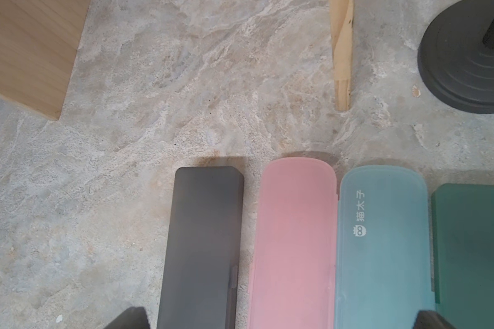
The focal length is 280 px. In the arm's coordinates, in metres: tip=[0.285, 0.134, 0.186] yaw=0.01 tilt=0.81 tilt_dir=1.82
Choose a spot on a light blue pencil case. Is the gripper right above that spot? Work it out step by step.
Light blue pencil case: at (384, 284)
Where the gripper would land: (325, 283)
Offset right in the image ≈ 0.048 m
Offset up in the image ≈ 0.001 m
Image right, in the arm's axes = (cos(yaw), sin(yaw)) = (cos(0.01), sin(0.01)) = (1.000, 0.010)
Image up, in the arm's axes = (-sin(yaw), cos(yaw)) = (-0.010, 1.000)
Move = offset right · image right + offset up · image up = 0.048 · (1.000, 0.010) + 0.001 · (-0.010, 1.000) = (0.048, 0.001) m
Target = tip + move = (0.285, 0.134) + (0.048, 0.001) = (0.333, 0.135) m
Distance to move = √(0.048² + 0.001²) = 0.048 m
Lined up (within 0.02 m)? 0.048 ≥ 0.02, so no
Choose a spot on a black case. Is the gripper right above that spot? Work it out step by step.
Black case: at (195, 327)
Where the gripper would land: (325, 283)
Offset right in the image ≈ -0.118 m
Offset up in the image ≈ -0.038 m
Image right, in the arm's axes = (cos(yaw), sin(yaw)) = (cos(0.01), sin(0.01)) = (1.000, 0.010)
Image up, in the arm's axes = (-sin(yaw), cos(yaw)) = (-0.010, 1.000)
Move = offset right · image right + offset up · image up = -0.118 · (1.000, 0.010) + (-0.038) · (-0.010, 1.000) = (-0.118, -0.039) m
Target = tip + move = (0.285, 0.134) + (-0.118, -0.039) = (0.167, 0.095) m
Distance to move = √((-0.118)² + (-0.039)²) = 0.124 m
Lined up (within 0.02 m)? 0.124 ≥ 0.02, so no
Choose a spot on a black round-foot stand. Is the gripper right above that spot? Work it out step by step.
Black round-foot stand: at (480, 80)
Where the gripper would land: (325, 283)
Offset right in the image ≈ 0.147 m
Offset up in the image ≈ 0.165 m
Image right, in the arm's axes = (cos(yaw), sin(yaw)) = (cos(0.01), sin(0.01)) = (1.000, 0.010)
Image up, in the arm's axes = (-sin(yaw), cos(yaw)) = (-0.010, 1.000)
Move = offset right · image right + offset up · image up = 0.147 · (1.000, 0.010) + 0.165 · (-0.010, 1.000) = (0.145, 0.166) m
Target = tip + move = (0.285, 0.134) + (0.145, 0.166) = (0.430, 0.300) m
Distance to move = √(0.145² + 0.166²) = 0.220 m
Lined up (within 0.02 m)? 0.220 ≥ 0.02, so no
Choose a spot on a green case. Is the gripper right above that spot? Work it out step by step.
Green case: at (492, 283)
Where the gripper would land: (325, 283)
Offset right in the image ≈ 0.125 m
Offset up in the image ≈ 0.005 m
Image right, in the arm's axes = (cos(yaw), sin(yaw)) = (cos(0.01), sin(0.01)) = (1.000, 0.010)
Image up, in the arm's axes = (-sin(yaw), cos(yaw)) = (-0.010, 1.000)
Move = offset right · image right + offset up · image up = 0.125 · (1.000, 0.010) + 0.005 · (-0.010, 1.000) = (0.125, 0.006) m
Target = tip + move = (0.285, 0.134) + (0.125, 0.006) = (0.410, 0.140) m
Distance to move = √(0.125² + 0.006²) = 0.125 m
Lined up (within 0.02 m)? 0.125 ≥ 0.02, so no
